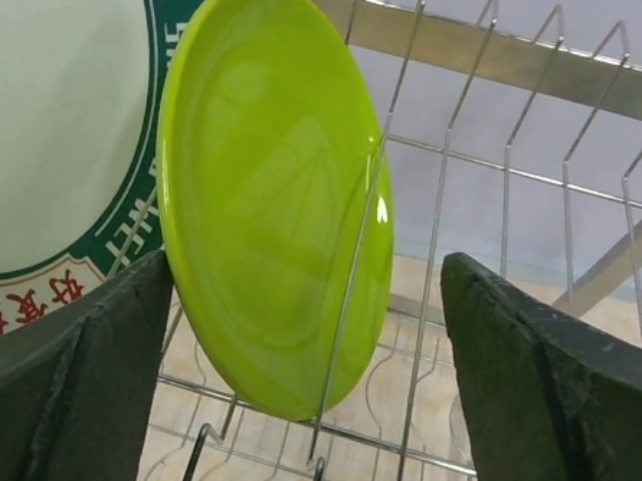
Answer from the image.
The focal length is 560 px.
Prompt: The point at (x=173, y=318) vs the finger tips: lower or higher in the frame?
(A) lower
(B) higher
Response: (A) lower

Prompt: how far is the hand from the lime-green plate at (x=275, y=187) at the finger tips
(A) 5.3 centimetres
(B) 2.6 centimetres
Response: (A) 5.3 centimetres

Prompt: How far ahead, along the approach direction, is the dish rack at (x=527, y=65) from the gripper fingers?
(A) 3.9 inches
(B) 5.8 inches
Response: (B) 5.8 inches

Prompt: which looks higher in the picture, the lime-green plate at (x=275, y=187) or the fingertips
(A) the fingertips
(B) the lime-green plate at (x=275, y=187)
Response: (B) the lime-green plate at (x=275, y=187)

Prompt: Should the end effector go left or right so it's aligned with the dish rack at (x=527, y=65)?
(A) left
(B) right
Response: (B) right

